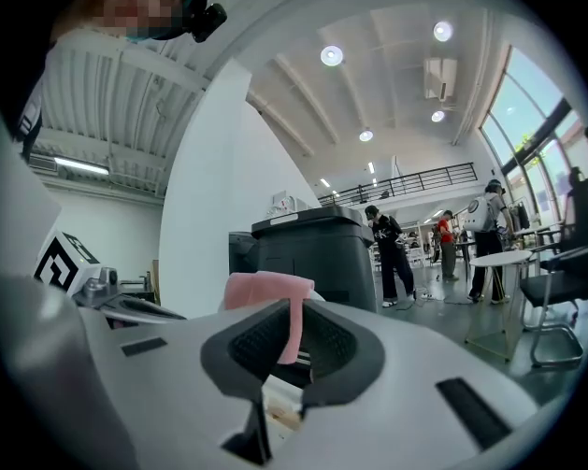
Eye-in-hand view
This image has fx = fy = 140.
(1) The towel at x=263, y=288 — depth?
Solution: 17.1 centimeters.
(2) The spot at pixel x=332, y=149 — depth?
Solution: 508.8 centimeters.
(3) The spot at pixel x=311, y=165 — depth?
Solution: 588.0 centimeters.
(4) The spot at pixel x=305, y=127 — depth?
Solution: 444.8 centimeters.
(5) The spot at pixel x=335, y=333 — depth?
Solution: 6.7 centimeters.
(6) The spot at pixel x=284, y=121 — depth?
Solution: 425.0 centimeters.
